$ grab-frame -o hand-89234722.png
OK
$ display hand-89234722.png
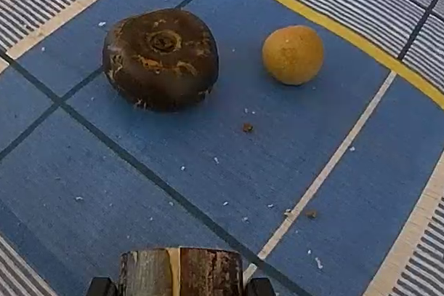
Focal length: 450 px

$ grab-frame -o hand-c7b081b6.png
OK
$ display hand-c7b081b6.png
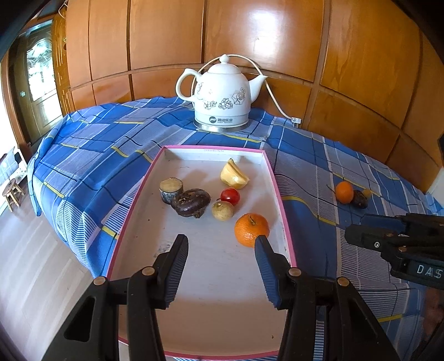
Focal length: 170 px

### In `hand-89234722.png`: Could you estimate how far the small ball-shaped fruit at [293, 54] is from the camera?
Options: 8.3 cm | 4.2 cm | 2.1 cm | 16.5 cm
16.5 cm

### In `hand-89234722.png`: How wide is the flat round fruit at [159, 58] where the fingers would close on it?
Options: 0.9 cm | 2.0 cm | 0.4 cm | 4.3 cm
4.3 cm

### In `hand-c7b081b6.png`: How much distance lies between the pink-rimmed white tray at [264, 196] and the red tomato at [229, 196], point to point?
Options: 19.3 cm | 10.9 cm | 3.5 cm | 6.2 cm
6.2 cm

